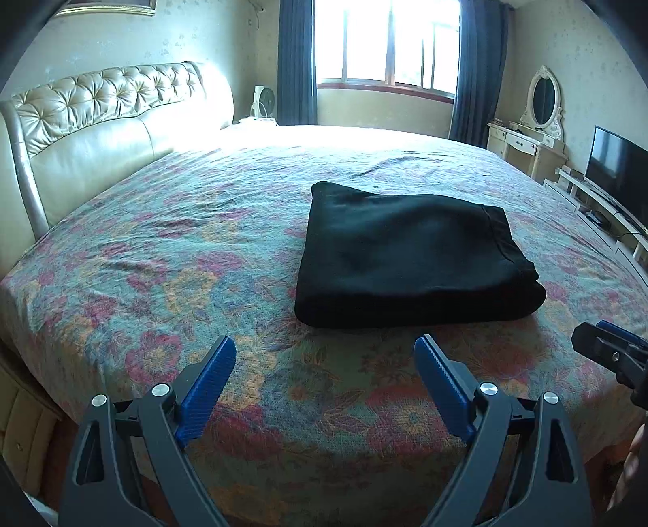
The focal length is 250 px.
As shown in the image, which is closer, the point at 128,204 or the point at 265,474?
the point at 265,474

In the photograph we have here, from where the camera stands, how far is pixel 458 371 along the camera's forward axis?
0.08 m

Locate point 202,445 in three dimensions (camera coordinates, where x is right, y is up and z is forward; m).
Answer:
(-0.097, -0.137, 0.139)

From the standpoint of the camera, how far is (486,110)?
2.23m

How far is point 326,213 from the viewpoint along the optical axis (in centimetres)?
33.1

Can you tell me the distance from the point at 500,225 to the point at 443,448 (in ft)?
1.06

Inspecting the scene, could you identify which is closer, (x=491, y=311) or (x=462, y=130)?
(x=491, y=311)

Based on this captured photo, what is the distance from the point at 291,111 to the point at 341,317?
334.0cm

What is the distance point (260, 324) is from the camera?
231 millimetres

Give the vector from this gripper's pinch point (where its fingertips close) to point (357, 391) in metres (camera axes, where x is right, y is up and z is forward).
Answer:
(0.025, -0.062, 0.049)

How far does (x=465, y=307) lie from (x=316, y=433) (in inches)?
7.26

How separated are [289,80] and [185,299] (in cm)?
334.6

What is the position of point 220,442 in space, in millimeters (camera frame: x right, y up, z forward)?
(-81, -132, 142)

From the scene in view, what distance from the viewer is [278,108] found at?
272.3cm

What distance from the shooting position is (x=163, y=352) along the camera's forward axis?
197 millimetres

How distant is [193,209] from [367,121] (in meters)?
3.20

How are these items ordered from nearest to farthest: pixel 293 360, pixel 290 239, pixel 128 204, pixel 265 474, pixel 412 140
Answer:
pixel 265 474
pixel 293 360
pixel 290 239
pixel 128 204
pixel 412 140

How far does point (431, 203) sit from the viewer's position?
13.02 inches

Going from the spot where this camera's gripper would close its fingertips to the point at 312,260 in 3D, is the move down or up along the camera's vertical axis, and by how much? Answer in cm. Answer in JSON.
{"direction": "up", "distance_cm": 4.4}

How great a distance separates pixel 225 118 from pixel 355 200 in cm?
174.4

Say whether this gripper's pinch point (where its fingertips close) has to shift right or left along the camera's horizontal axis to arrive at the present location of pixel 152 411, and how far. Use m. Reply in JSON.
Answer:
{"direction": "left", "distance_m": 0.054}

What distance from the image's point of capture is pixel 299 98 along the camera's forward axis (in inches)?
103.64

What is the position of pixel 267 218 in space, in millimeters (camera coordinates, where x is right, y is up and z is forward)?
(-99, 87, 403)

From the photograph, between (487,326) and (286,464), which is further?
(487,326)

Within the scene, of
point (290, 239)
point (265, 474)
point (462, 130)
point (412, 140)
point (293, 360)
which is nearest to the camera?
point (265, 474)

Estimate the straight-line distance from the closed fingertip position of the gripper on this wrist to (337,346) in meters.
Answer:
0.09

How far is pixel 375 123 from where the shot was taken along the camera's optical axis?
2.89m
